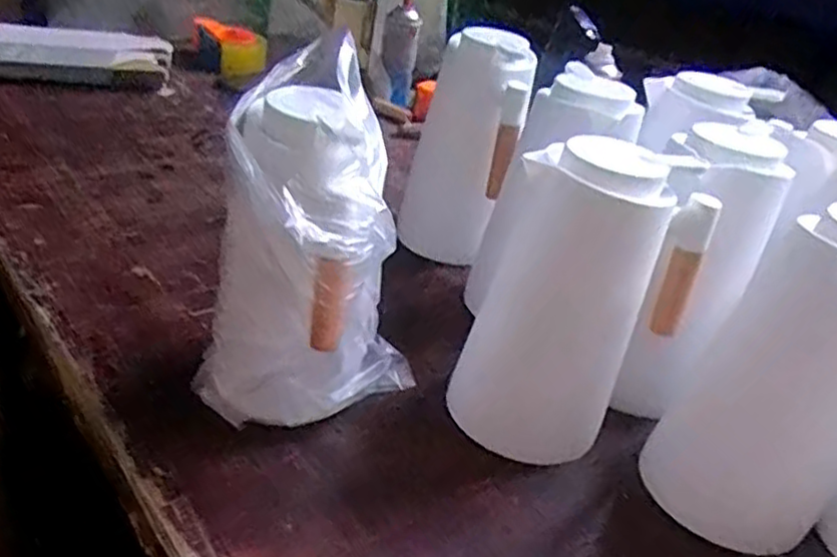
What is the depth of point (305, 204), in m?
0.468
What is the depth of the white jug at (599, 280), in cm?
56.9
